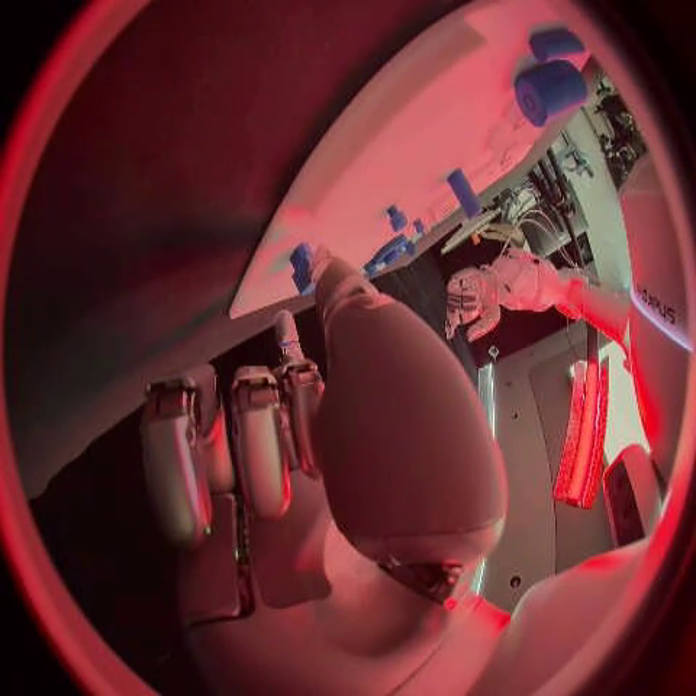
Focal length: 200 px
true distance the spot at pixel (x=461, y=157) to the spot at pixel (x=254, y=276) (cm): 19.5
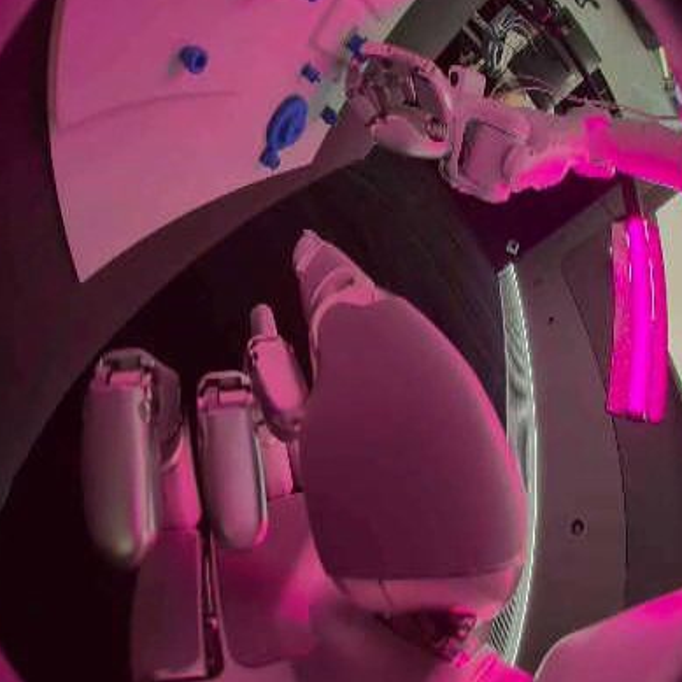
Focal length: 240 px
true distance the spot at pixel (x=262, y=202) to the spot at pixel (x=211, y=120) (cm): 23.0
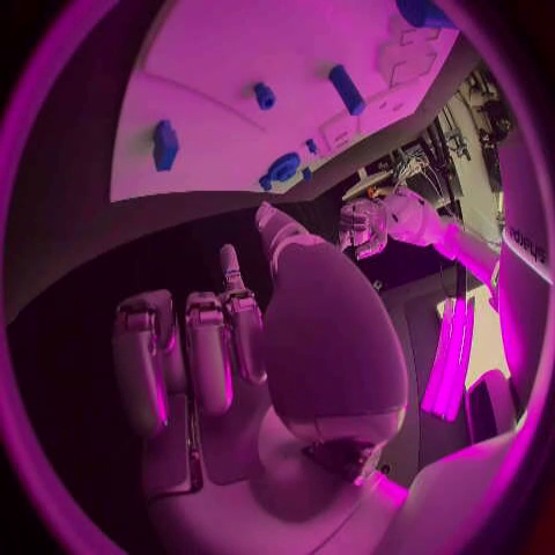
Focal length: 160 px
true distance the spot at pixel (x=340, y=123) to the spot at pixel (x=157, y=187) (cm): 25.1
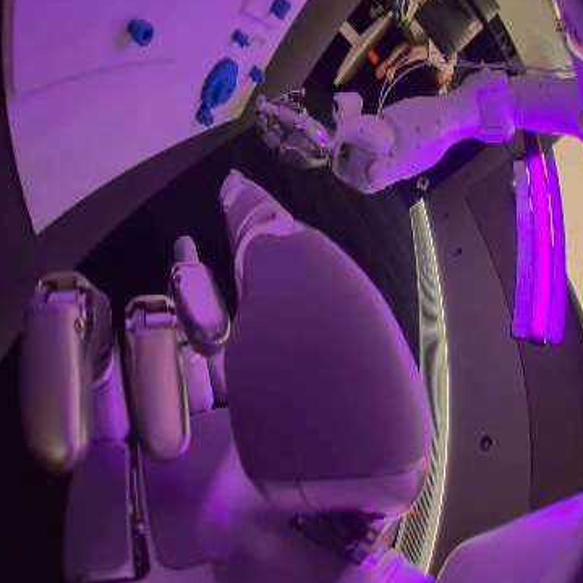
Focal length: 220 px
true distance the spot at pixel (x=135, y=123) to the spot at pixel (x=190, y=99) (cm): 8.4
